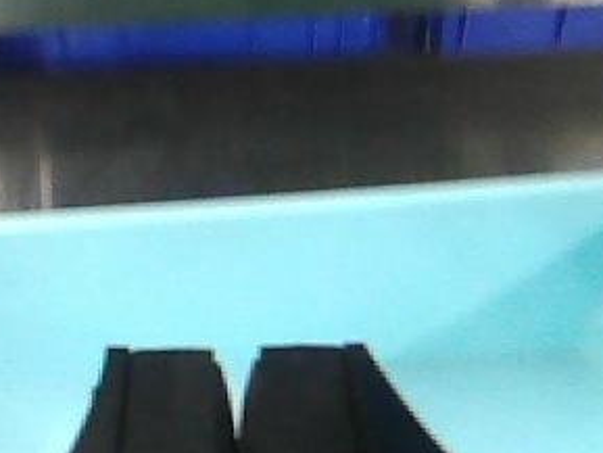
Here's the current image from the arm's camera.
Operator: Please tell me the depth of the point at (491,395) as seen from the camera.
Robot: 394 millimetres
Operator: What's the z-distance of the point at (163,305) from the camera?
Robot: 355 millimetres
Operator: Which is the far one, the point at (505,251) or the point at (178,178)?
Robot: The point at (178,178)
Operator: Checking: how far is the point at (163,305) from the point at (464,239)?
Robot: 103 millimetres
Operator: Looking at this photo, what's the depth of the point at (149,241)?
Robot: 327 millimetres
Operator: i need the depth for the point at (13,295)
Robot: 343 millimetres
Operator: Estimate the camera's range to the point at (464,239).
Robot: 343 millimetres
